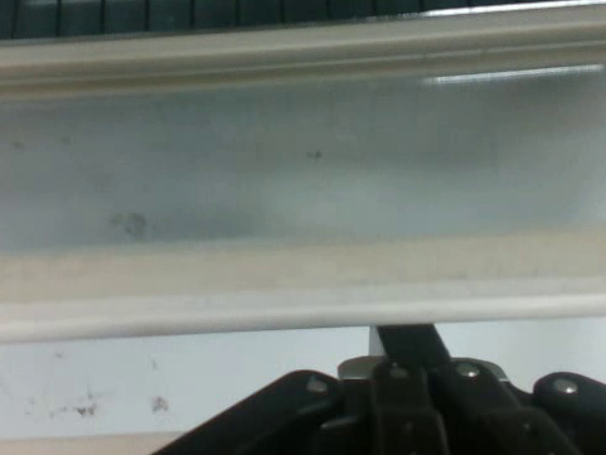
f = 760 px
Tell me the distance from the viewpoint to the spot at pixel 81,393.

About 14 inches.

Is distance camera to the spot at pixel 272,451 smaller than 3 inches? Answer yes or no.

No.

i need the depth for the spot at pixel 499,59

About 16 inches.

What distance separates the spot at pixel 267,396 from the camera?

About 5 inches.

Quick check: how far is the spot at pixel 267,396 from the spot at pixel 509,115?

About 12 inches.

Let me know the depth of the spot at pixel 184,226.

About 16 inches.

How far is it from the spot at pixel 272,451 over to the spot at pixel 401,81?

About 13 inches.

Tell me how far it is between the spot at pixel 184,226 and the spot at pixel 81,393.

About 4 inches.

